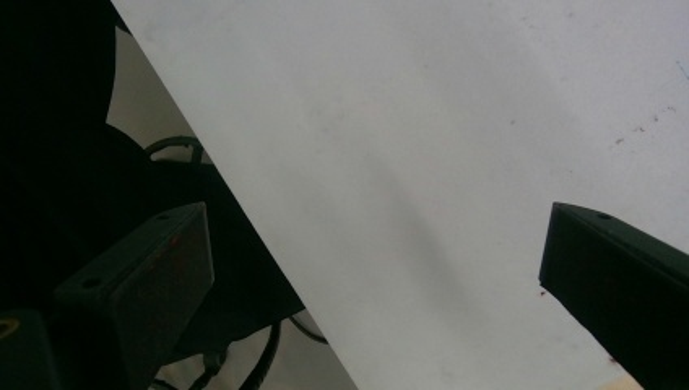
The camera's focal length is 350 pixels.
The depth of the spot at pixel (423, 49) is 20.4 cm.
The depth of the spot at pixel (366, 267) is 21.3 cm.
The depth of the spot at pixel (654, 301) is 6.3 cm.
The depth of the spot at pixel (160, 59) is 22.9 cm.
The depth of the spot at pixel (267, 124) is 22.0 cm.
